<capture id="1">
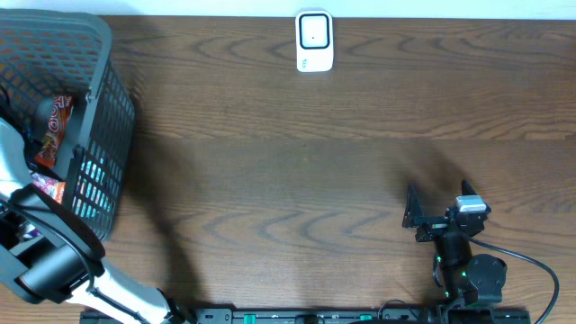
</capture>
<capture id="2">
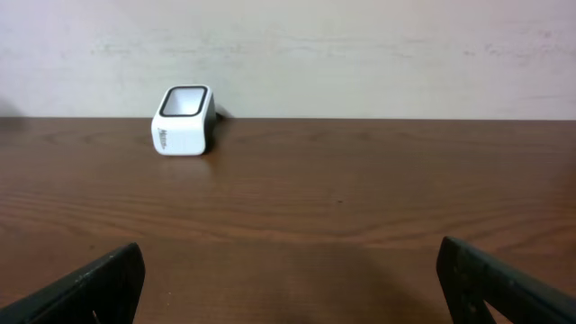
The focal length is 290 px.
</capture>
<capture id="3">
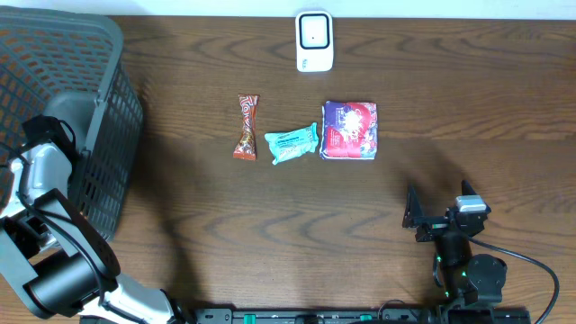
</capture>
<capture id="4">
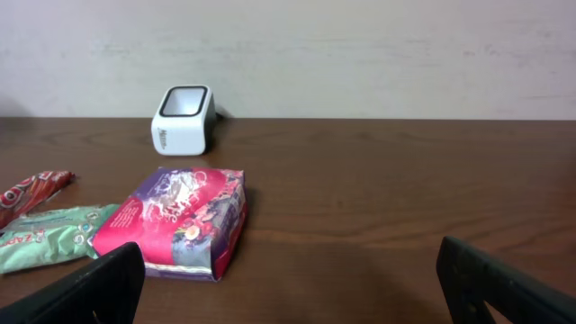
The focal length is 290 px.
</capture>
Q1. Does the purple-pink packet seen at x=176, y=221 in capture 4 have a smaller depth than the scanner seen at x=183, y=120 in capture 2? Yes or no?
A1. yes

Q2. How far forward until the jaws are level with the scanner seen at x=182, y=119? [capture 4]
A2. 37.8 centimetres

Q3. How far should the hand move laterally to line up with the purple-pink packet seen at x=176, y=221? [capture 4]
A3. 10.3 centimetres to the left

